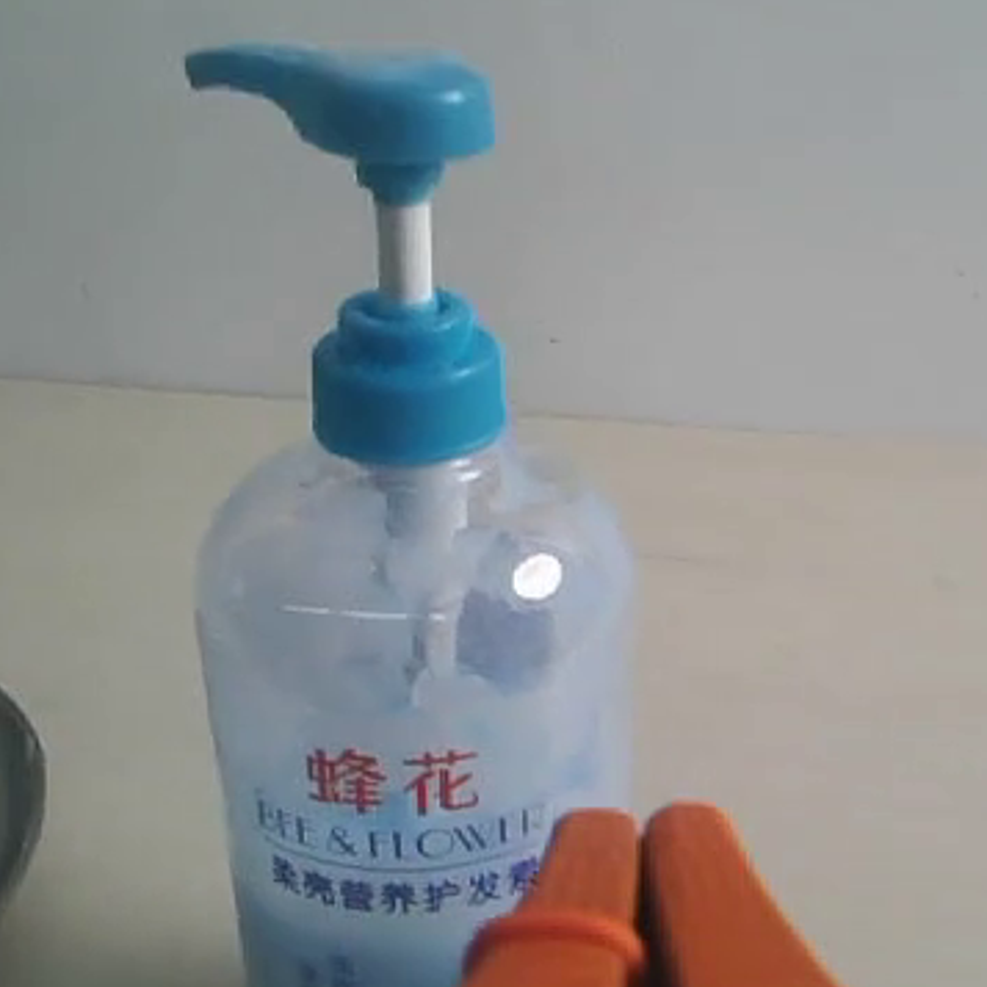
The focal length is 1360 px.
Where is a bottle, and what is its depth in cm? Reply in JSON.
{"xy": [416, 593], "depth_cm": 24.6}
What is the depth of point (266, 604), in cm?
25.3
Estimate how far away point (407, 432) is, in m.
0.24
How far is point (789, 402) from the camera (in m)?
0.70
